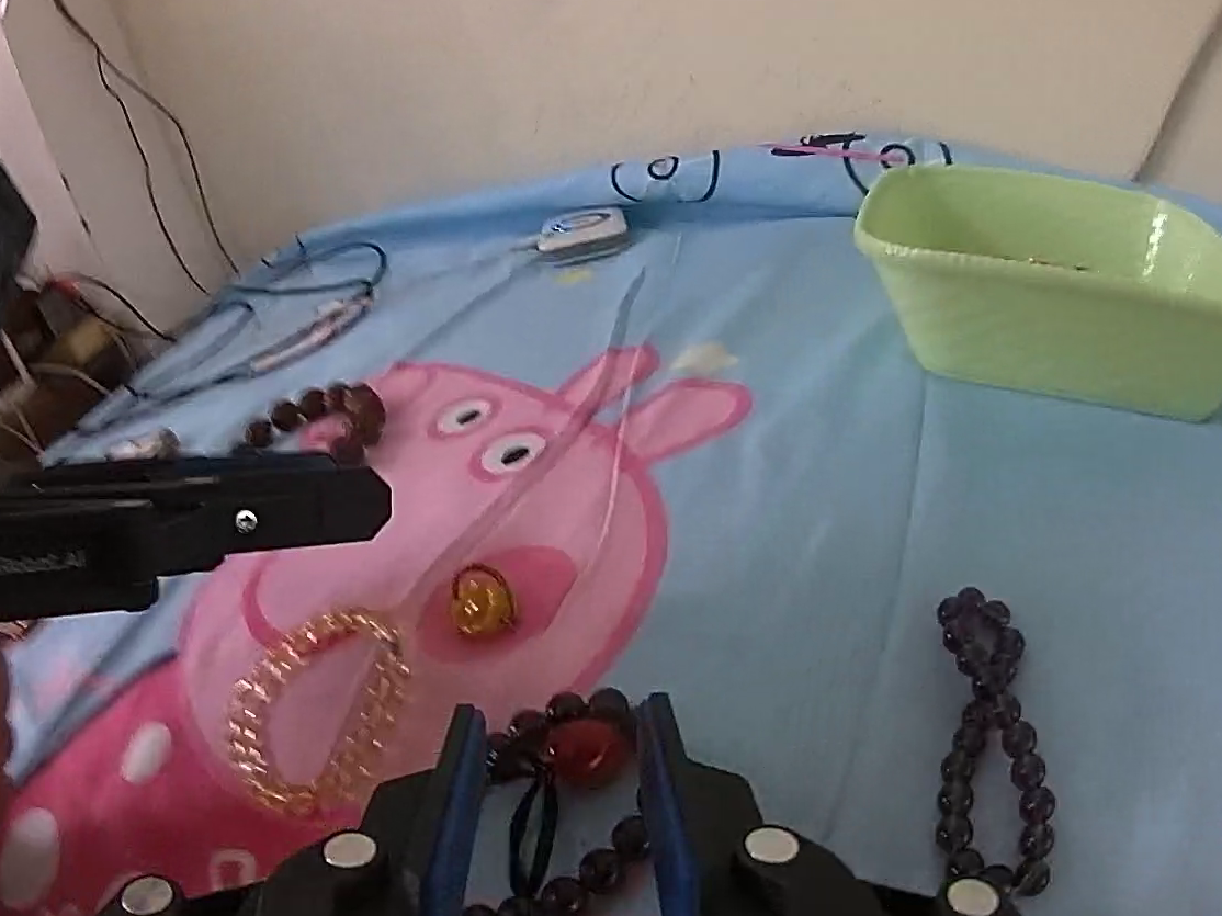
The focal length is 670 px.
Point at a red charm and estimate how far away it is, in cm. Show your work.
Pixel: (587, 750)
Endpoints: (590, 719), (590, 788)
Size in the image = 788 − 719 = 69 px
True size ≈ 1.5 cm
Distance from the camera = focal length × true size ÷ size in the image = 670 × 1.5 ÷ 69 = 14.6 cm
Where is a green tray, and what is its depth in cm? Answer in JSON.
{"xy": [1020, 281], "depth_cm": 16.2}
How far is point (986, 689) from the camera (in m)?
0.122
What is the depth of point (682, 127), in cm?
40.3
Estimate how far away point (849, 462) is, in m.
0.197
